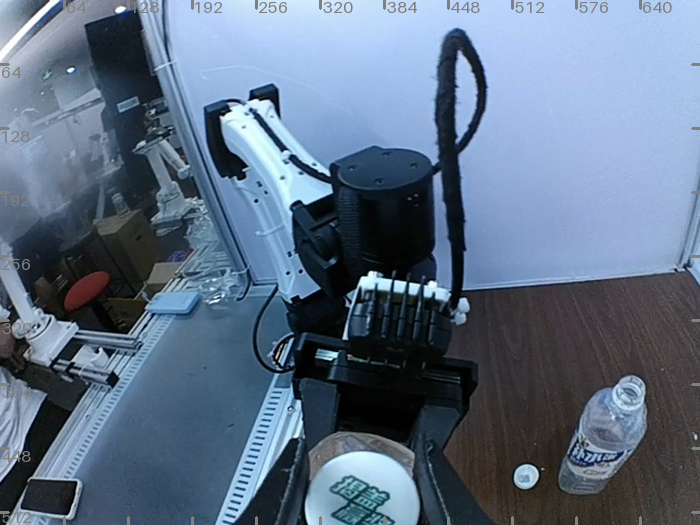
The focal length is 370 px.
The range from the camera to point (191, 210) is 126.6 cm.
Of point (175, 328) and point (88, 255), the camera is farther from point (88, 255).
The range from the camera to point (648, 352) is 45.2 cm.
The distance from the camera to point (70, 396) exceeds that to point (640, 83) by 21.3 cm.
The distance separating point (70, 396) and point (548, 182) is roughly 112.6 cm.
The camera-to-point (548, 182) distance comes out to 58.9 cm.
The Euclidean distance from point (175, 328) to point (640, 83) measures 105.7 cm.
